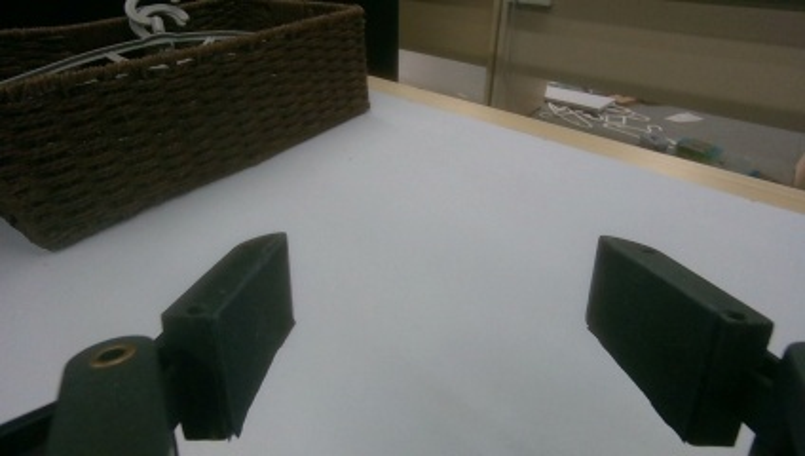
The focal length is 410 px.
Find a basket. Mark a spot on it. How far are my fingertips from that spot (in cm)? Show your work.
Where the fingertips would meet: pixel (434, 252), depth ≈ 11.2 cm
Basket: pixel (124, 132), depth ≈ 32.7 cm
Ahead = object depth − fingertip depth = 32.7 − 11.2 = 21.5 cm
Right of the fingertips ≈ -23.0 cm
Down from the fingertips ≈ -8.3 cm
Distance = √(ahead² + right² + down²) = √(21.5² + (-23.0)² + (-8.3)²) = 32.6 cm
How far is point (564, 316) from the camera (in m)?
0.26
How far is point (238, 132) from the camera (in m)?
0.40
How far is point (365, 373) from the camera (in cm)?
23.4
